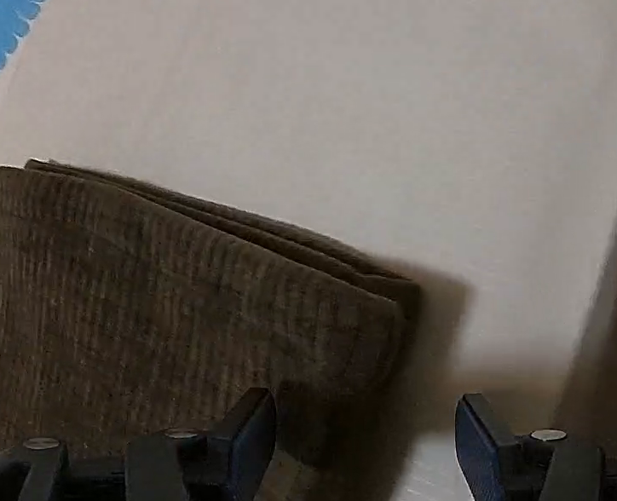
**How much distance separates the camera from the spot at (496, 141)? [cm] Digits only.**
18.3

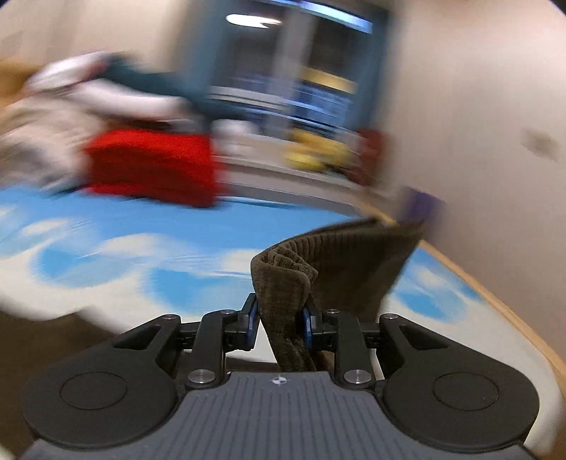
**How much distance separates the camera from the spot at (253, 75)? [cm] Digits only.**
200.8

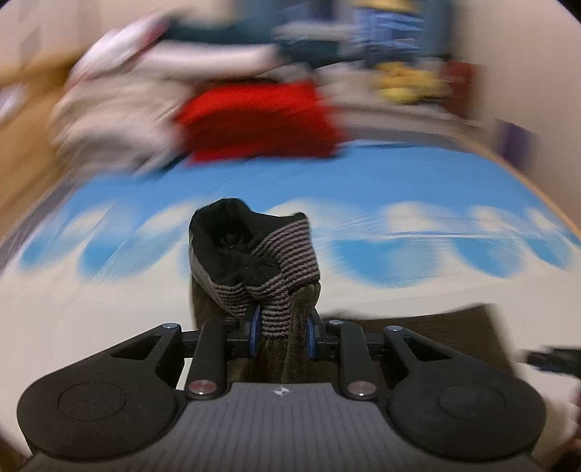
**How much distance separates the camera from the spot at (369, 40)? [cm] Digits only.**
164.8

